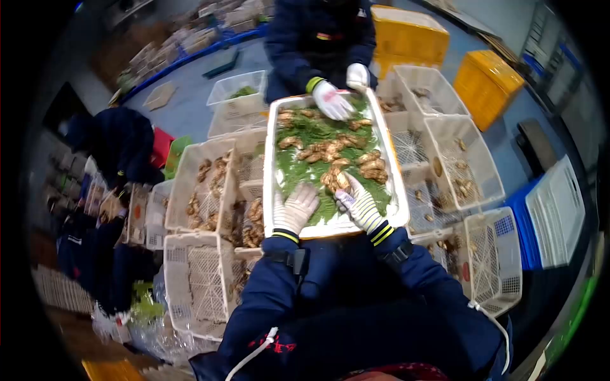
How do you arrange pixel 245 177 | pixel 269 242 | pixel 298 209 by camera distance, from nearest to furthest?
pixel 269 242 < pixel 298 209 < pixel 245 177

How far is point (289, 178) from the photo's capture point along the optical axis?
0.68 m

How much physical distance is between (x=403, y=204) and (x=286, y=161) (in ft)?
1.44

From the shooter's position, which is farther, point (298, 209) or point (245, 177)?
point (245, 177)

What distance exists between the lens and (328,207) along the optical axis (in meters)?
0.64

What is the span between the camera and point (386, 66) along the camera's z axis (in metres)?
1.26

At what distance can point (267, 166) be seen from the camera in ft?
2.18

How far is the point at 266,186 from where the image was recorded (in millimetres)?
632

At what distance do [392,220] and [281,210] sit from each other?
0.33m

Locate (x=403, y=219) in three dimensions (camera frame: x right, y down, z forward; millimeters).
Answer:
(264, 94, 540)

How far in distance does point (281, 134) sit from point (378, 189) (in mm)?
428

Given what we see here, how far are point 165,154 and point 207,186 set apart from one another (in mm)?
765

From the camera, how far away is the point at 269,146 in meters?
0.70

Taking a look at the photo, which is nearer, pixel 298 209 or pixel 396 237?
pixel 396 237

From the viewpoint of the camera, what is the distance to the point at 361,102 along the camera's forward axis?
765 mm

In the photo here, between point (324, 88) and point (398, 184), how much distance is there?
41.3 centimetres

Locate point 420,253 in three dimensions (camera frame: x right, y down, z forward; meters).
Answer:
(0.239, 0.148, 0.377)

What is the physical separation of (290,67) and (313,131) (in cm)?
27.1

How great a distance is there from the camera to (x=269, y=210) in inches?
23.81

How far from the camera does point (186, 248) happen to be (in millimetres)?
855

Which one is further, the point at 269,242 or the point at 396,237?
the point at 269,242

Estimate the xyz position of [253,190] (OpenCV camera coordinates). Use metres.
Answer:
(-0.367, 0.011, 1.102)

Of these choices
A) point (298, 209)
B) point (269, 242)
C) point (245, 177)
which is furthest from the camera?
point (245, 177)
